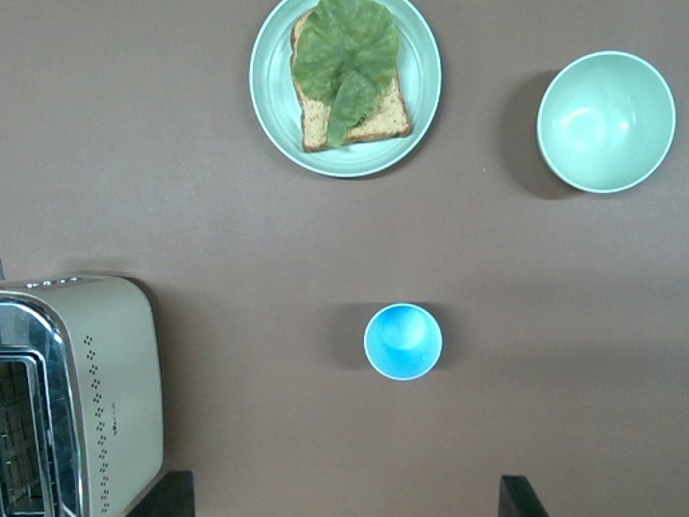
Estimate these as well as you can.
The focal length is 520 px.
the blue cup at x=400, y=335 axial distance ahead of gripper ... 426 millimeters
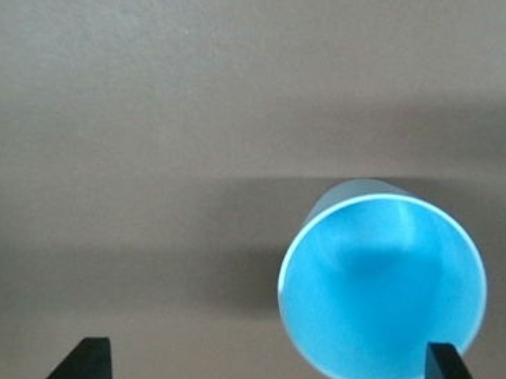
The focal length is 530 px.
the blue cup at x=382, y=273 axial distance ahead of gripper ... 115 millimeters
